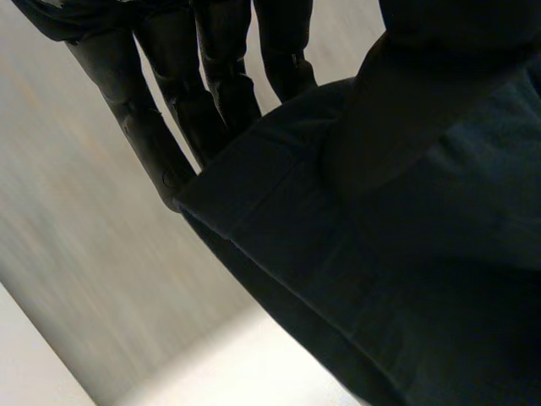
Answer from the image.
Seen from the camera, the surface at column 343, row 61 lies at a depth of 0.722 m.
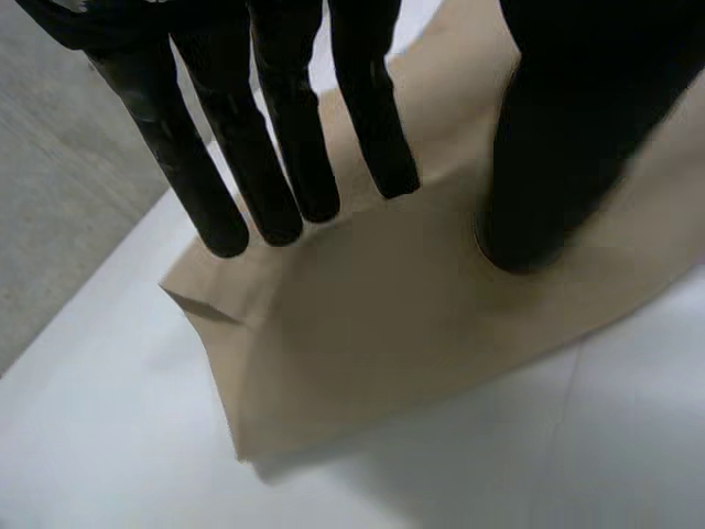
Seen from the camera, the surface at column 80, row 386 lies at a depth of 0.322 m.
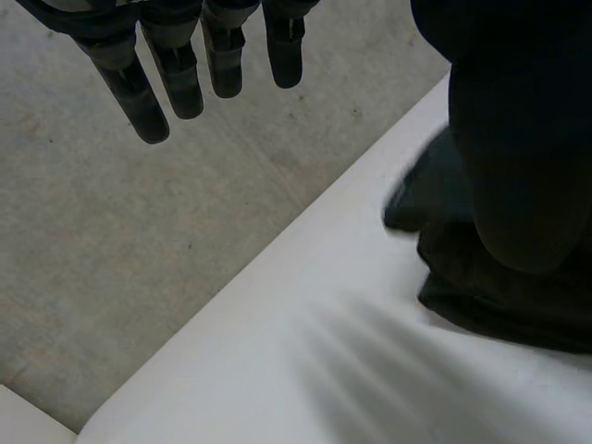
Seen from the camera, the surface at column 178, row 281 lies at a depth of 0.659 m.
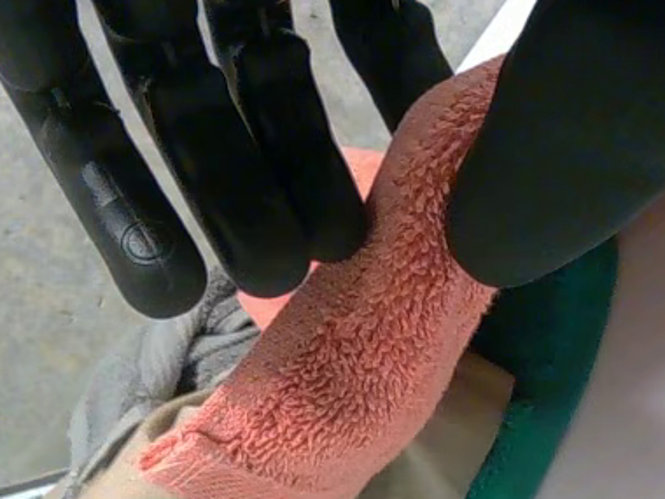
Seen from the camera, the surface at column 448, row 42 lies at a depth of 0.750 m.
